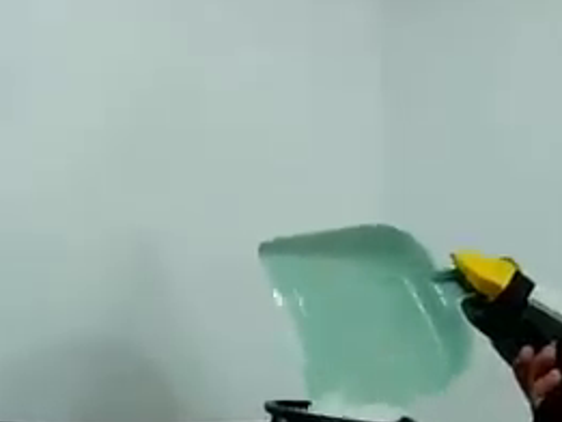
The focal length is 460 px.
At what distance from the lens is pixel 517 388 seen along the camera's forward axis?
65.2 centimetres

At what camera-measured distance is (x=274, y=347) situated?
2.434 ft

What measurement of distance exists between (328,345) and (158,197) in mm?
413

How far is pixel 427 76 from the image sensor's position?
99.1 centimetres

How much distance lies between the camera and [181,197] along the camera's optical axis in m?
0.66

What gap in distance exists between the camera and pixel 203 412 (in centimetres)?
62.8

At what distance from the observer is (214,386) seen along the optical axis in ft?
2.13

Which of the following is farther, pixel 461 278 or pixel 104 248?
pixel 104 248

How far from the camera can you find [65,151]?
54.8 cm

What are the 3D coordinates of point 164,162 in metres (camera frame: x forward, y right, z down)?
(0.651, -0.166, -0.076)

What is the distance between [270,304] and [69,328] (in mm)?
341

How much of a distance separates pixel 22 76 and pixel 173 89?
232 mm

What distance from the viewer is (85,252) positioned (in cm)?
54.8

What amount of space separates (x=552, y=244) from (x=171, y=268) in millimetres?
623

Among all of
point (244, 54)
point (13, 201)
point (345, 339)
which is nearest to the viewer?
point (345, 339)

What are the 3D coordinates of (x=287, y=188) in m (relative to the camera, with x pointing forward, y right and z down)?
(0.811, 0.011, -0.041)

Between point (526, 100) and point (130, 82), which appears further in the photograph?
point (526, 100)

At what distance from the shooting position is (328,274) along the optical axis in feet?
1.06

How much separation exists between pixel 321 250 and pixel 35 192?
0.38 m

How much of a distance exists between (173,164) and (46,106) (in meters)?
0.21

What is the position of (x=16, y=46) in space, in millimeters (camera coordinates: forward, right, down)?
(510, -341, -247)

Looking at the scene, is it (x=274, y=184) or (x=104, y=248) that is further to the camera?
(x=274, y=184)

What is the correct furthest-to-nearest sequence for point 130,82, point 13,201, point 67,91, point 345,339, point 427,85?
point 427,85 > point 130,82 > point 67,91 > point 13,201 > point 345,339
